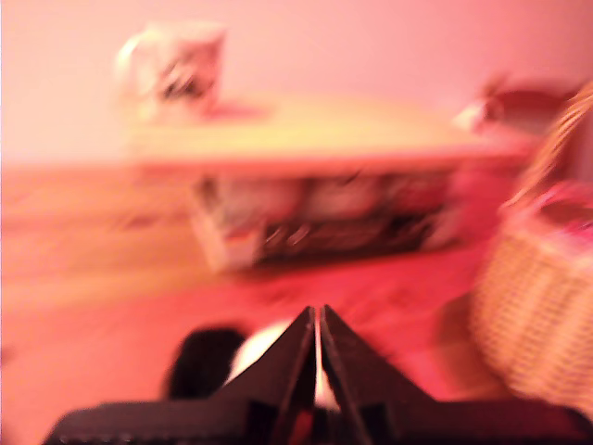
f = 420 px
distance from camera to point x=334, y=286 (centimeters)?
Roughly 44.7 centimeters
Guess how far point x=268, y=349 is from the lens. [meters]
Roughly 0.101 meters
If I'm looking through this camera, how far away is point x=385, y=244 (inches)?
Roughly 20.6 inches
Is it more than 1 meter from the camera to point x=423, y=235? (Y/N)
N
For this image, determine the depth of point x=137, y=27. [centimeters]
Roughly 60.7 centimeters
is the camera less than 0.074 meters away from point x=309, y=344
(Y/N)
N
